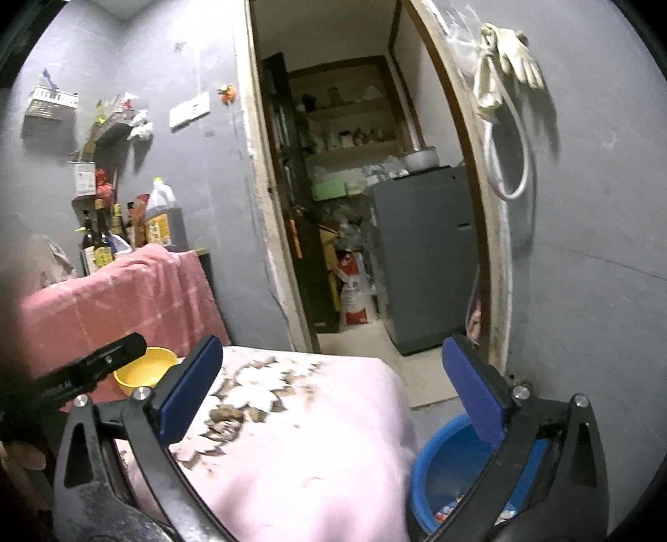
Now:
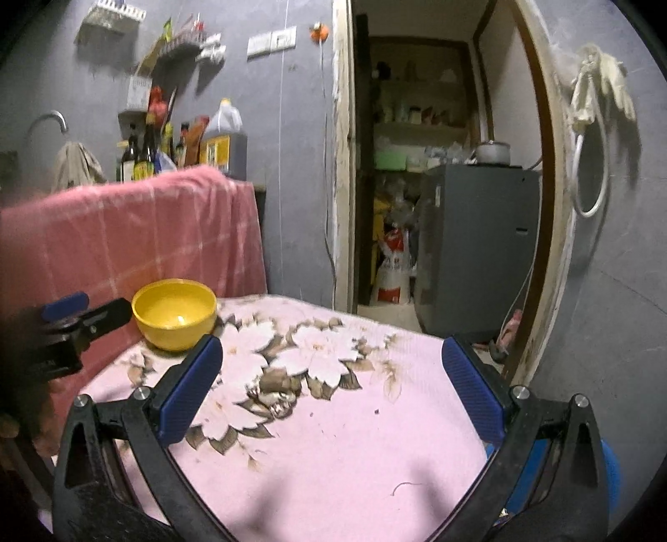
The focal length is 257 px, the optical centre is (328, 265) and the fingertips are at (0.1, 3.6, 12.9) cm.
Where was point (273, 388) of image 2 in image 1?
[222, 419]
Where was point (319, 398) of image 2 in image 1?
[257, 421]
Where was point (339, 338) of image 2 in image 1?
[271, 373]
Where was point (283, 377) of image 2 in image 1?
[225, 409]
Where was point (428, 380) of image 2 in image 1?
[341, 396]
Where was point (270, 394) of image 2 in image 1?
[219, 423]
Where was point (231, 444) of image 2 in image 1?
[197, 462]
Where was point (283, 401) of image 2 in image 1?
[228, 427]
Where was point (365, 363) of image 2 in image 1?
[290, 389]
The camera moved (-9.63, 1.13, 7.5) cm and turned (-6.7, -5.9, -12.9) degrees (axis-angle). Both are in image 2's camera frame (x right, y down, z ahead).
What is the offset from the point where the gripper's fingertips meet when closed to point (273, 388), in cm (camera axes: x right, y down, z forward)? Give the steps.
Same point in image 1: (222, 419)
Lens distortion: too large to triangulate
Estimated depth ≈ 23.2 cm
Right of the camera ≈ -5.5 cm
Down from the camera ≈ 12.4 cm
Offset = (right, down, depth) - fingertips = (-5.5, 12.4, 23.2) - (0.1, 3.6, 12.9) = (-5.6, 8.8, 10.3) cm
Is that point where the fingertips would close? no
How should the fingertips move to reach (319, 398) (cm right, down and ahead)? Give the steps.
Same point in image 1: (257, 421)
Lens distortion: too large to triangulate
Estimated depth ≈ 24.8 cm
Right of the camera ≈ -0.9 cm
Down from the camera ≈ 14.2 cm
Offset = (right, down, depth) - fingertips = (-0.9, 14.2, 24.8) - (0.1, 3.6, 12.9) = (-1.0, 10.6, 11.9) cm
Is that point where the fingertips would close? no
